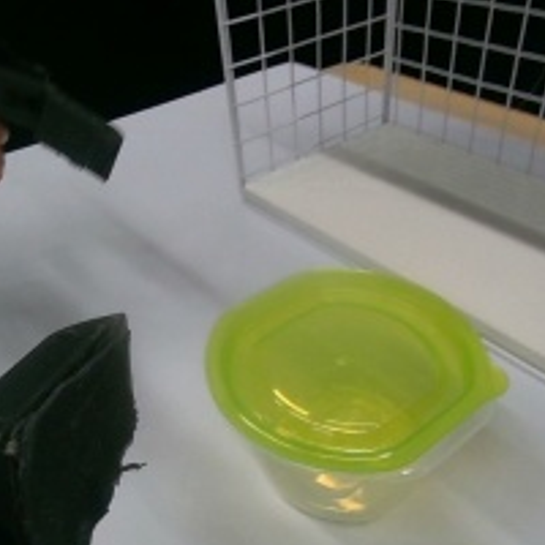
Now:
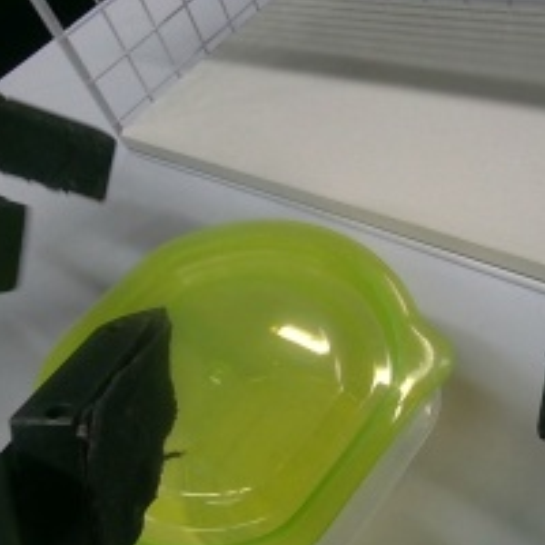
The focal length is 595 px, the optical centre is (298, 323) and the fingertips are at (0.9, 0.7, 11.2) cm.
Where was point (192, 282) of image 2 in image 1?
[333, 299]
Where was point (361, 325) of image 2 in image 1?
[444, 356]
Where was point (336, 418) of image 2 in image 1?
[413, 411]
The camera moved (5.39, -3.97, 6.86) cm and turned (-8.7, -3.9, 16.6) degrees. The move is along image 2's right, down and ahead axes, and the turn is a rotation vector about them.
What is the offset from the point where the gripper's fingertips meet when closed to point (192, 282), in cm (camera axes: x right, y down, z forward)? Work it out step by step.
In image 1: (333, 299)
Lens distortion: small
Without the rotation = (333, 299) rotated by (8.7, 3.9, -16.6) degrees = (353, 193)
Parallax in x = 353 − 192 = 161 px
Pixels from centre = 353 − 298 = 55 px
Depth = (focal length × move right − pixels from centre × move ahead) / parallax = (595 × 5.39 − 55 × 6.86) / 161 = (3207.05 − 377.3) / 161 = 2829.75 / 161 = 17.6 cm
Right of the camera = (x − centre x) × depth / focal length = (192 − 298) × 17.6 / 595 = -3.1 cm
Down from the camera = (y − centre y) × depth / focal length = (282 − 323) × 17.6 / 595 = -1.2 cm
From the fingertips = (right, down, depth) − fingertips = (-3.1, -1.2, 17.6) − (0.9, 0.7, 11.2) = (-4.0, -1.9, 6.4) cm
If I closed now, would that point be between the fingertips? no
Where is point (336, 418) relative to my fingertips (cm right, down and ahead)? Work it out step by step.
In image 1: (413, 411)
Lens distortion: small
Without the rotation = (413, 411) rotated by (8.7, 3.9, -16.6) degrees = (462, 279)
Parallax in y = 279 − 418 = -139 px
Pixels from centre = 279 − 323 = -44 px
Depth = (focal length × move down − pixels from centre × move ahead) / parallax = (595 × (-3.97) − (-44) × 6.86) / (-139) = (-2362.15 − (-301.84)) / (-139) = -2060.31 / (-139) = 14.8 cm
Right of the camera = (x − centre x) × depth / focal length = (336 − 298) × 14.8 / 595 = 0.9 cm
Down from the camera = (y − centre y) × depth / focal length = (418 − 323) × 14.8 / 595 = 2.4 cm
From the fingertips = (right, down, depth) − fingertips = (0.9, 2.4, 14.8) − (0.9, 0.7, 11.2) = (0.0, 1.7, 3.6) cm
If I closed now, would that point be between the fingertips? no
